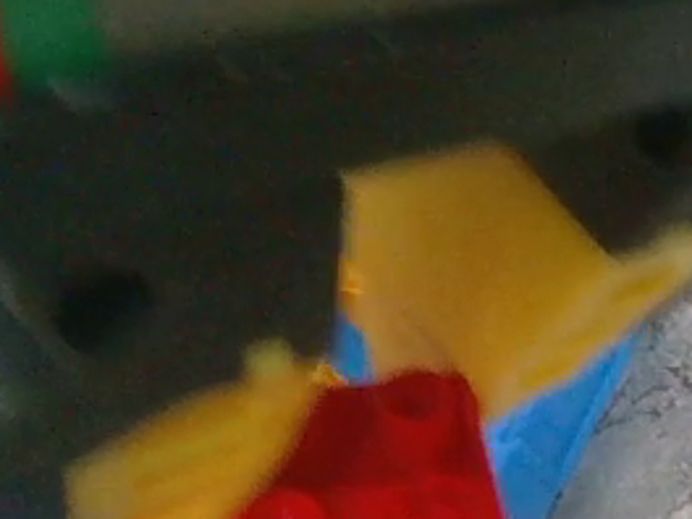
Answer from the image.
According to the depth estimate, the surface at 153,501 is 8.5 cm from the camera.
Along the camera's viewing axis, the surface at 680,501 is 33.2 cm out.
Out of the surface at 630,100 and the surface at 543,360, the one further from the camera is the surface at 543,360.
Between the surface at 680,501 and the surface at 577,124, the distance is 30.1 cm.
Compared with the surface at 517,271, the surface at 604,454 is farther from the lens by 26.6 cm.
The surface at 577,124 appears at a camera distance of 6.2 cm.
